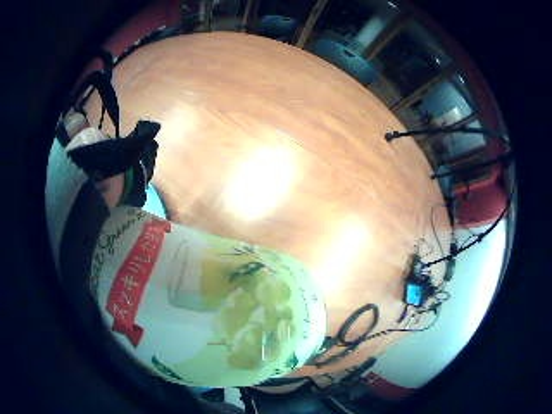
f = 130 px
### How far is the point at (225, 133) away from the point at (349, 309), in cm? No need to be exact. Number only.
51

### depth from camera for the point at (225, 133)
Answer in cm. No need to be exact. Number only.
24

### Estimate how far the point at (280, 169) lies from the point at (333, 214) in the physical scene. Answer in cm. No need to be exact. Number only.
15

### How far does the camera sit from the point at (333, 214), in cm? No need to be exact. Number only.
27

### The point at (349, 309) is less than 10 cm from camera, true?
no

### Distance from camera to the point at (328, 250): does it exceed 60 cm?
no

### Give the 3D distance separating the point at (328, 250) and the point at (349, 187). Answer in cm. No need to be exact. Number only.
16

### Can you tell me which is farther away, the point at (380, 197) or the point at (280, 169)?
point at (380, 197)

